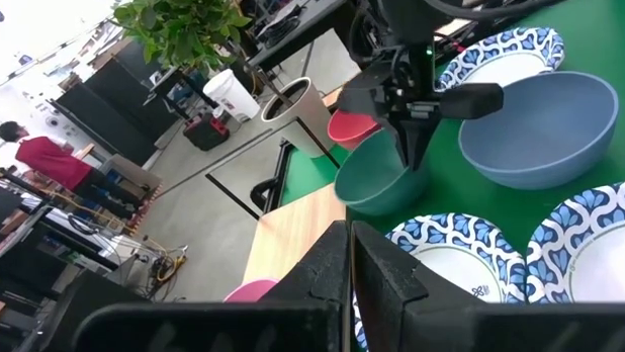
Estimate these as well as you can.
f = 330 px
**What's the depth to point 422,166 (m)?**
0.42 m.

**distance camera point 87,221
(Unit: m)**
3.02 m.

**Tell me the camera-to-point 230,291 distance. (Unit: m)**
2.04 m.

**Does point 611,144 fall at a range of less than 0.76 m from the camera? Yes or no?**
Yes.

